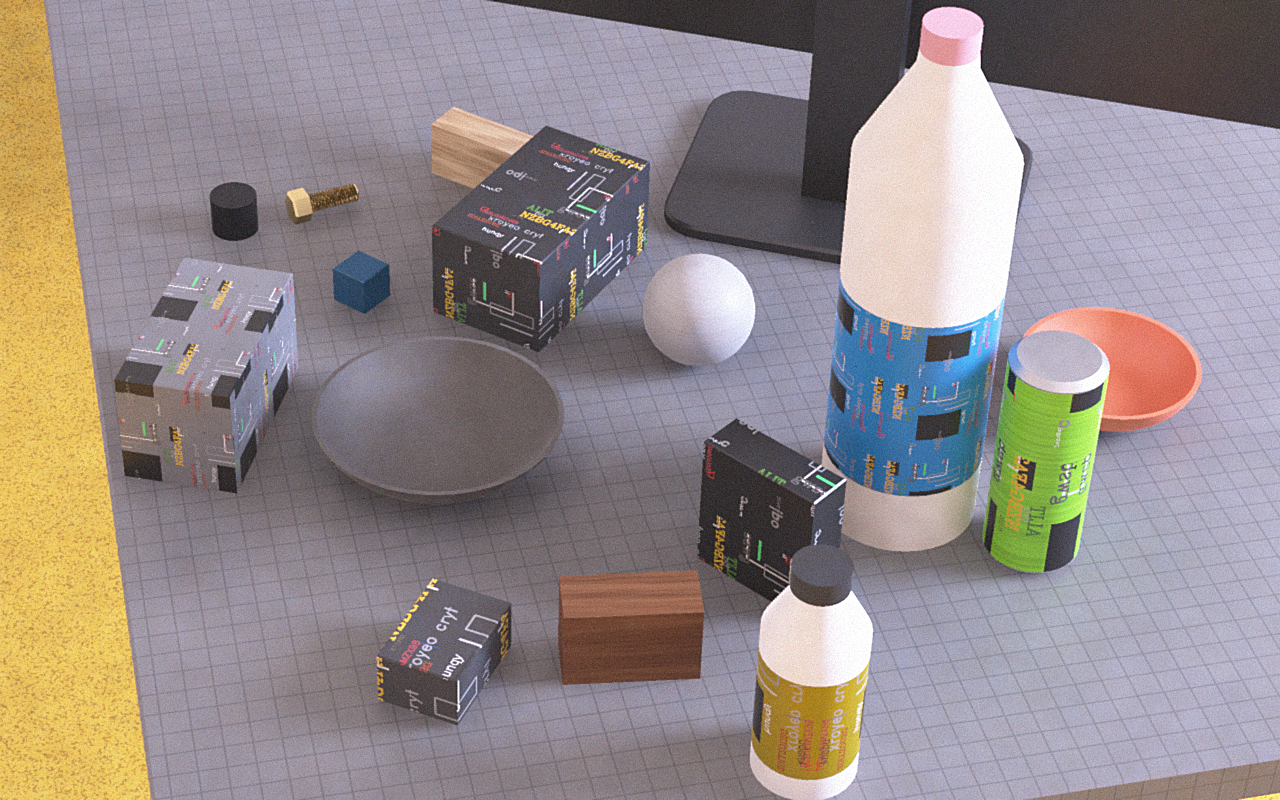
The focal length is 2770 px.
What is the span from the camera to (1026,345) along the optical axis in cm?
146.1

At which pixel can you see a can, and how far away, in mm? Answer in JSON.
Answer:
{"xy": [1044, 450], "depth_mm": 1461}

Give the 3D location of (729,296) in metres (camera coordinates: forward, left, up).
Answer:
(1.617, -0.052, 0.060)

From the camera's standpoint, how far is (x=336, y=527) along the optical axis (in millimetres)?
1533

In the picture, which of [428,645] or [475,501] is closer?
[428,645]

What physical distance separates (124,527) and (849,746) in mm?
430

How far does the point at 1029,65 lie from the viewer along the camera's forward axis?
171.3 centimetres

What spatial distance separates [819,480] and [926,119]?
0.654ft

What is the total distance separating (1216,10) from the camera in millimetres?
1658

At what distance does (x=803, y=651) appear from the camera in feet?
4.347

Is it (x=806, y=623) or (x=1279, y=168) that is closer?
(x=806, y=623)

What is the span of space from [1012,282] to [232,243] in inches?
19.25

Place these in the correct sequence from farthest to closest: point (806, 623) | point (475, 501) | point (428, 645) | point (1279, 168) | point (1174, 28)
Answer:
point (1279, 168), point (1174, 28), point (475, 501), point (428, 645), point (806, 623)

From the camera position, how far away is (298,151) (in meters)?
1.823

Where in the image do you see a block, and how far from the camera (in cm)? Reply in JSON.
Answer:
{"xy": [471, 146], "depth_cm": 177.6}

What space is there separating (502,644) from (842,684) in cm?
20.3

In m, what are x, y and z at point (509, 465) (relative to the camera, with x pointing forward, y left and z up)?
(1.569, 0.074, -0.037)

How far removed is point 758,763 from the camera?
4.549 feet

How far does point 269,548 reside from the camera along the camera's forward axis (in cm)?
151.7
